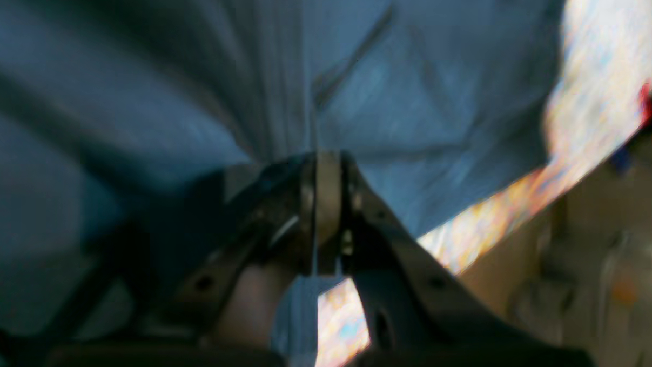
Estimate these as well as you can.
> Please give distance of the blue t-shirt at 436,98 from pixel 411,325. No need to be exact. Use a full sentence.
A string stretched from the blue t-shirt at 436,98 to pixel 411,325 would measure 171 mm.
> Please give distance of pixel 353,34 from pixel 365,8. No need to be exact. Use a full sentence.
A string stretched from pixel 353,34 to pixel 365,8 would measure 16 mm.
> Please give distance of pixel 195,135 from pixel 454,268. No need to be exact. Use a full sentence.
A string stretched from pixel 195,135 to pixel 454,268 would measure 216 mm.
> Please give distance of pixel 517,59 from pixel 323,261. No need to be exact. Use a full sentence.
A string stretched from pixel 517,59 to pixel 323,261 would measure 244 mm.
> Which lies at the greater depth: the blue t-shirt at 436,98 or pixel 454,268? Use a full sentence.
Seen from the camera, of the blue t-shirt at 436,98 and pixel 454,268 the further one is pixel 454,268.
> Pixel 517,59 — depth? No need to be exact. Use a full sentence.
The estimated depth of pixel 517,59 from the camera is 237 mm.
